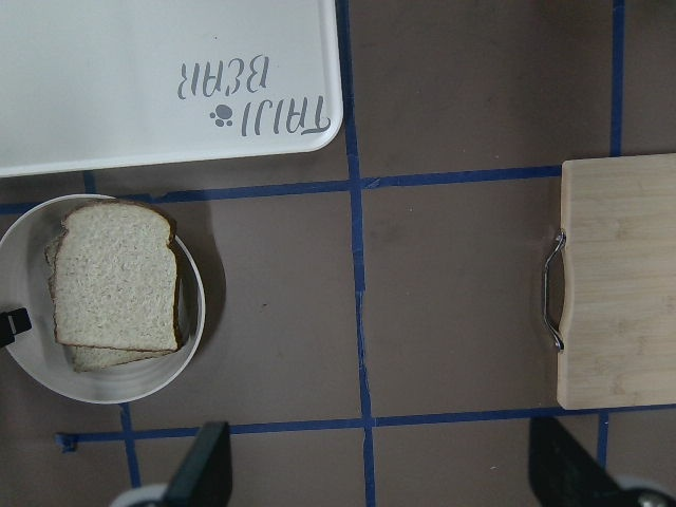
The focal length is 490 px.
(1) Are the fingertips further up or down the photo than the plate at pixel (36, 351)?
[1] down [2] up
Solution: 1
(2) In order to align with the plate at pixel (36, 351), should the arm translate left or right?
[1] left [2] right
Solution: 1
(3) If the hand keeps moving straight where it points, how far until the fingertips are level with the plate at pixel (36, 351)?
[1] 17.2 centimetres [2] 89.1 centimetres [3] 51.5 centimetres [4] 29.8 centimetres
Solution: 4
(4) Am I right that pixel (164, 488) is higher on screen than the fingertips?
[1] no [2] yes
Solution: 1
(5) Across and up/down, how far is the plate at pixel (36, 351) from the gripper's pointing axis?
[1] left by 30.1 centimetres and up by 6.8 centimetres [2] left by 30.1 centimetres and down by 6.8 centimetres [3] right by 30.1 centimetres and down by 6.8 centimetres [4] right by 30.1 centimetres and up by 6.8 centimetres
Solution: 2
